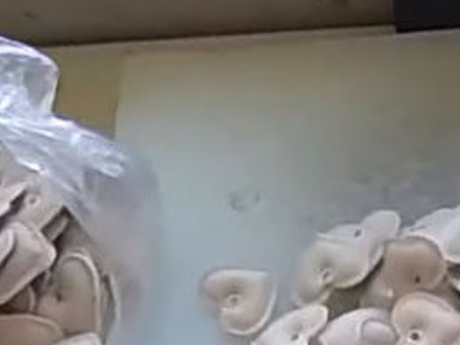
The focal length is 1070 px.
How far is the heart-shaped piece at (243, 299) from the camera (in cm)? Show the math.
Opposite edges: (201, 294), (277, 294)
True span: about 3.0 cm
Span in the image = 277 - 201 = 76 px
Depth = focal length * true span / span in the image = 1070 * 3.0 / 76 = 42.2 cm
